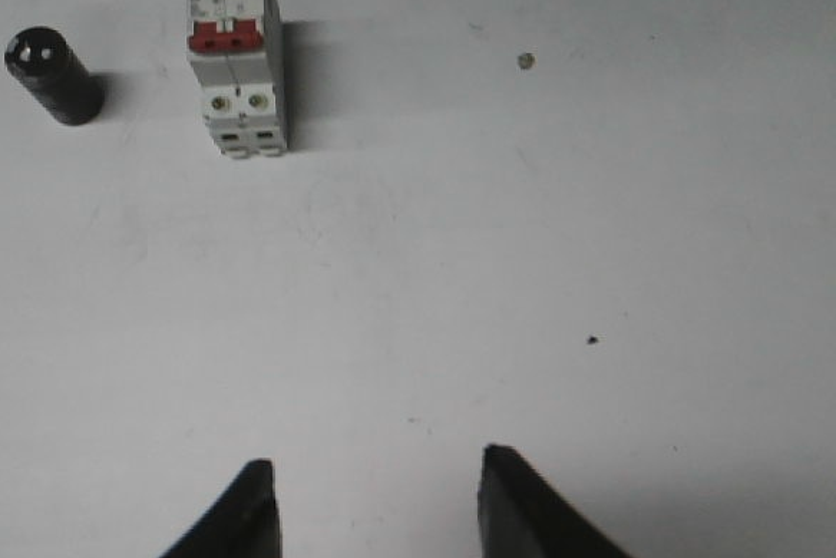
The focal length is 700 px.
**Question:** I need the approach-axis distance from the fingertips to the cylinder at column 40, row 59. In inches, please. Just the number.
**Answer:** 10.2

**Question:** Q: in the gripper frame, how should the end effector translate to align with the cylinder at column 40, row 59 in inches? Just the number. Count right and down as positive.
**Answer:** (-6.4, -2.6)

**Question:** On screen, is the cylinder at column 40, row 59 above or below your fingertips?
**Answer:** above

